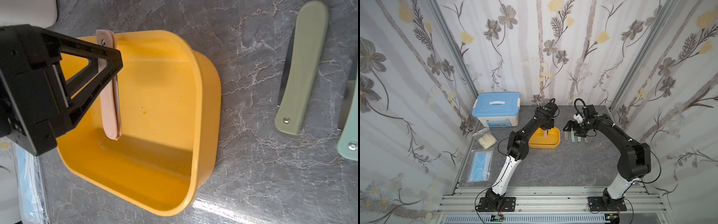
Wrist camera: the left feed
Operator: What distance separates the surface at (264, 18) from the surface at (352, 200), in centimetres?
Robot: Approx. 16.3 cm
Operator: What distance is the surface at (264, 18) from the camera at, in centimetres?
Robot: Approx. 21.0 cm
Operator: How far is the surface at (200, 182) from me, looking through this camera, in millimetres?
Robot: Approx. 201 mm
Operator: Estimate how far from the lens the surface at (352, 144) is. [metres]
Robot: Approx. 0.170 m
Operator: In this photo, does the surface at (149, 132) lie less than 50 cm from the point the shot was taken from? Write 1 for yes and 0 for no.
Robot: 1
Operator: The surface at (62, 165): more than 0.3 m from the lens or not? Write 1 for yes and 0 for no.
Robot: 1
